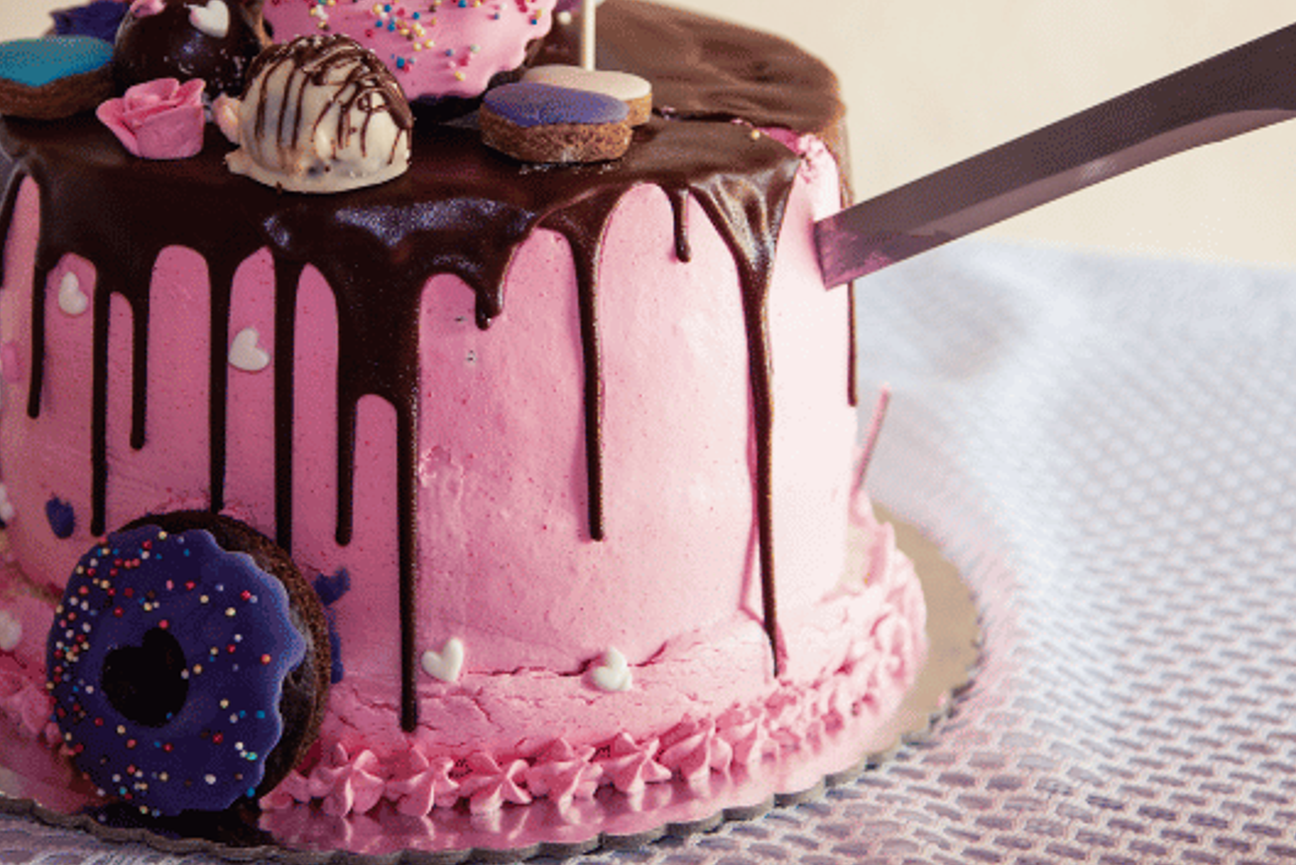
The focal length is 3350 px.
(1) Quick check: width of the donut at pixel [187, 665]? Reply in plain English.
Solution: I'd estimate 6.6 cm.
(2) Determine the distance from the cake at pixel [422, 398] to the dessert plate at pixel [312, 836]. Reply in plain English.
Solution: Approximately 9.9 cm.
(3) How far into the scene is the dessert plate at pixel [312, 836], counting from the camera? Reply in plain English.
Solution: It's roughly 73.4 cm from the lens.
